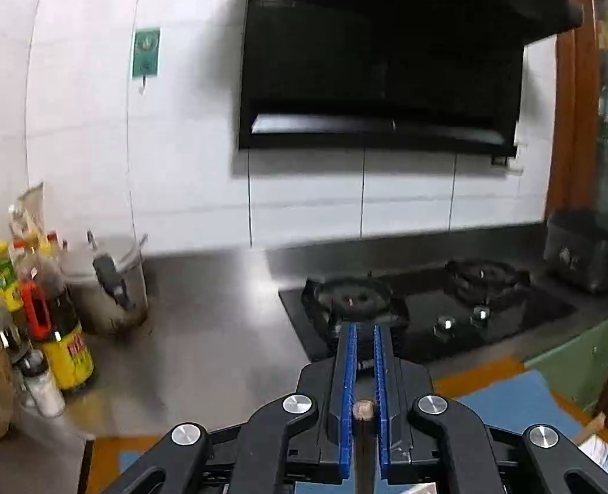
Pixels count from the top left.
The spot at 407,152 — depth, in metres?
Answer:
That's 1.025 metres.
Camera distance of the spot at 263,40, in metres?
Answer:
It's 0.759 metres away.
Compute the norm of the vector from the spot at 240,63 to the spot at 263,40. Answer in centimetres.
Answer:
It's about 10.1 centimetres.
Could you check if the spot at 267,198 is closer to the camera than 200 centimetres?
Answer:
Yes
